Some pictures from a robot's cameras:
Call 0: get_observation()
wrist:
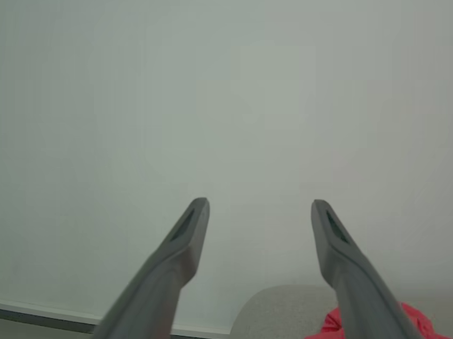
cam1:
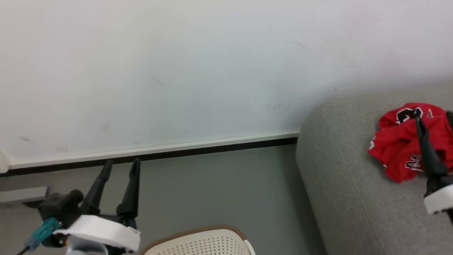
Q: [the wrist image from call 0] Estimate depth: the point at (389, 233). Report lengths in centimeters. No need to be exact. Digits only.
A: 53
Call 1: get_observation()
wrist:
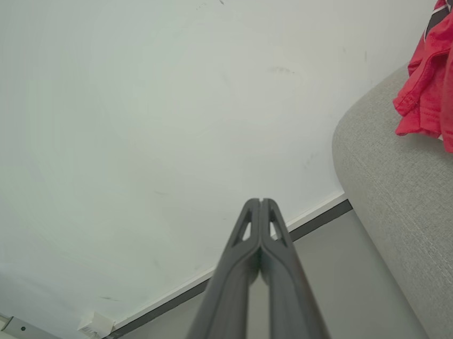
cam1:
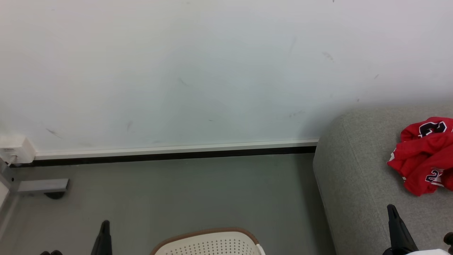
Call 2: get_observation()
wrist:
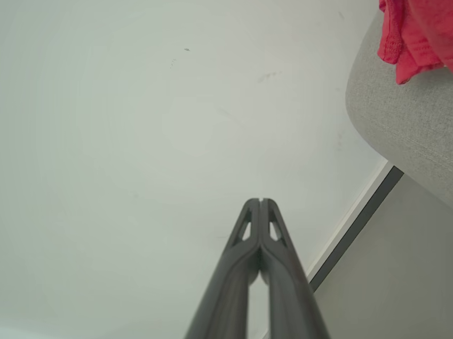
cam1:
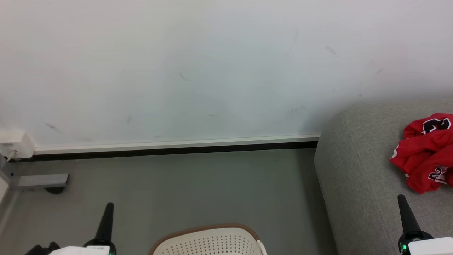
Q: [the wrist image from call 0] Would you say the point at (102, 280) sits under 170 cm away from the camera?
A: Yes
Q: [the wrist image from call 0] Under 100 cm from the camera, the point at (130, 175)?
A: Yes
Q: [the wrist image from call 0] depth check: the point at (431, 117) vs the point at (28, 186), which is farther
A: point at (28, 186)
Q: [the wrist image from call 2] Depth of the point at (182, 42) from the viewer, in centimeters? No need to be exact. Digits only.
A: 53
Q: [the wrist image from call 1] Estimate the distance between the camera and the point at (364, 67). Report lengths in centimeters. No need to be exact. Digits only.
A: 53
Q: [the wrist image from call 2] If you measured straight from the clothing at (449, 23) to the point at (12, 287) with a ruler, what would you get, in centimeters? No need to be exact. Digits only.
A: 112
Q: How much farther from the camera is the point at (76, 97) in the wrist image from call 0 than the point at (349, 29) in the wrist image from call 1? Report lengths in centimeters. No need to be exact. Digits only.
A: 12
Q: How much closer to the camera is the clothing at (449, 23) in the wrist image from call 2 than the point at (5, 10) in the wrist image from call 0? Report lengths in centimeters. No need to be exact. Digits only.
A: 45
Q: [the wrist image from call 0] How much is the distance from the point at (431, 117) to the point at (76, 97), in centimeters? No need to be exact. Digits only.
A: 74
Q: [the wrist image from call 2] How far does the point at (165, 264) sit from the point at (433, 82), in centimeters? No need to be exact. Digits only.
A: 75
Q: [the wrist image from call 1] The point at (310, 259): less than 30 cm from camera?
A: No
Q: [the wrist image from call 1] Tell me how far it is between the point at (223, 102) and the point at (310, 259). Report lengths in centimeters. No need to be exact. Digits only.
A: 47
